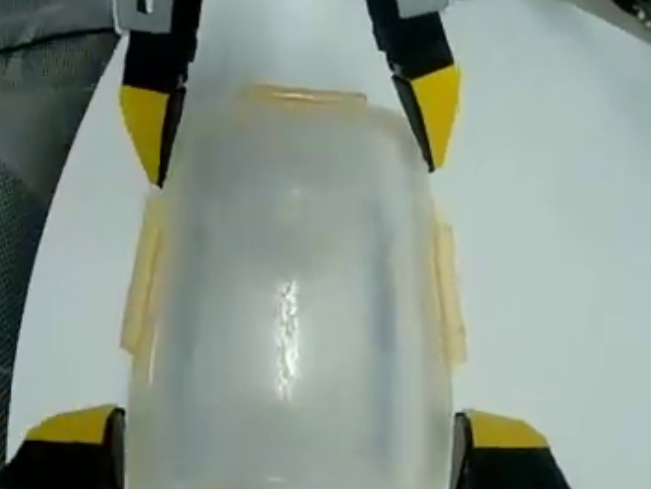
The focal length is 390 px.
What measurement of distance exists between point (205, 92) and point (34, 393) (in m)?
0.230

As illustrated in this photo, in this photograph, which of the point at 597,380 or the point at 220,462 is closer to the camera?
the point at 220,462

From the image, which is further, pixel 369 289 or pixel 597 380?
pixel 597 380

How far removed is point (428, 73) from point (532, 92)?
26.1cm

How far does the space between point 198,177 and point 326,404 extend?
13.9 centimetres

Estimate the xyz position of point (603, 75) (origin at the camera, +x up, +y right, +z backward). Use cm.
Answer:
(21.0, 37.3, -38.4)

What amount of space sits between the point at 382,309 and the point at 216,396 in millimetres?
82

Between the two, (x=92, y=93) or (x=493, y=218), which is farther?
(x=92, y=93)

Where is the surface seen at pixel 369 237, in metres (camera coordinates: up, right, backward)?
(0.004, 0.022, -0.194)

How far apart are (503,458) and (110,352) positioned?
18.2 cm

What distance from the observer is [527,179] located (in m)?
0.269

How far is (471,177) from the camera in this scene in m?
0.260

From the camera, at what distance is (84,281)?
0.619 feet

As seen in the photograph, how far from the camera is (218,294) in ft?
0.563

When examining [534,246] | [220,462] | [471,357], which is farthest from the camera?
[534,246]

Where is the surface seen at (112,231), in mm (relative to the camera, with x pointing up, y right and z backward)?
(6, -123, -204)

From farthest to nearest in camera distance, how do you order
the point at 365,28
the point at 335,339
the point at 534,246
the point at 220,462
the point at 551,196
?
the point at 365,28
the point at 551,196
the point at 534,246
the point at 335,339
the point at 220,462

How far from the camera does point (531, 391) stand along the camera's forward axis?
200 mm

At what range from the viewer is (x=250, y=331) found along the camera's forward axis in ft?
0.541

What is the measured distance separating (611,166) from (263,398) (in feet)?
1.193

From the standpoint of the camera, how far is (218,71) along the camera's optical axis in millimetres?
271

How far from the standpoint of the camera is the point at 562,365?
210 millimetres

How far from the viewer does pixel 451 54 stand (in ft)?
0.440
